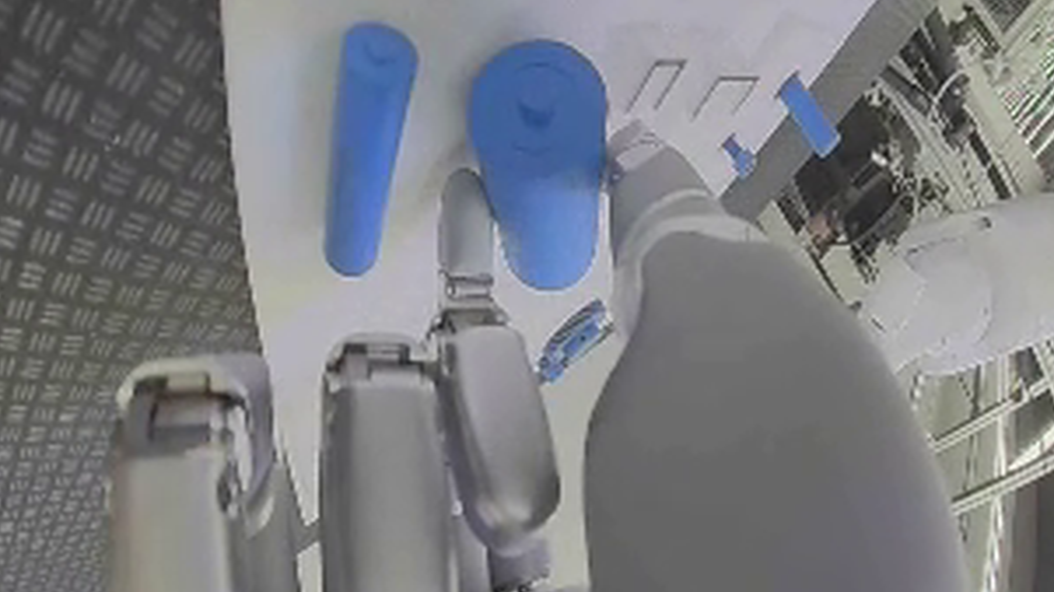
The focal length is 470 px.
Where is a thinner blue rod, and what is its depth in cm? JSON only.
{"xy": [362, 145], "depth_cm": 8.4}
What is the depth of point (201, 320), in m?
0.109
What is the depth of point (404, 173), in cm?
12.3
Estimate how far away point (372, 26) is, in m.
0.077
